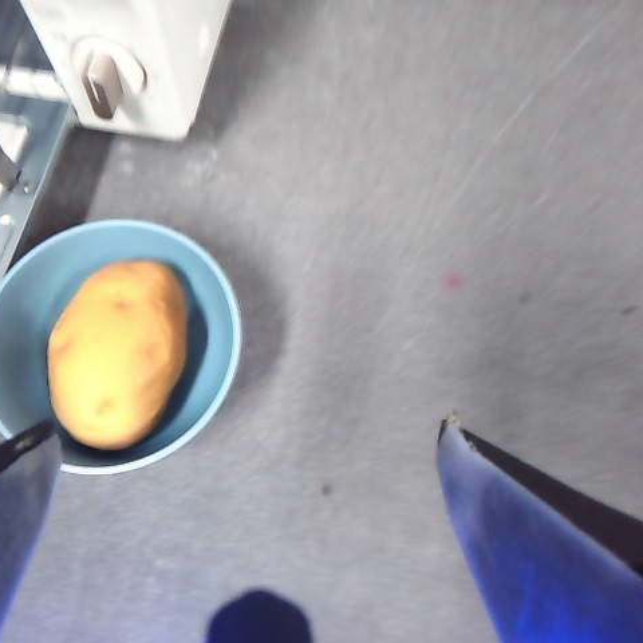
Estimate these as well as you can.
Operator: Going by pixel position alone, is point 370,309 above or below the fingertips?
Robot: Above.
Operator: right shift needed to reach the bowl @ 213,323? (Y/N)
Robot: N.
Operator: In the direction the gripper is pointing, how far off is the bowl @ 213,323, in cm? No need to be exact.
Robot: About 17 centimeters.
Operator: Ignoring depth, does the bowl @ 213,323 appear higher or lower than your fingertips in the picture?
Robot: Higher.
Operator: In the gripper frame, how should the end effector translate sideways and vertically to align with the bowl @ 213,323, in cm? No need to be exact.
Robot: Left: 2 centimeters, down: 4 centimeters.
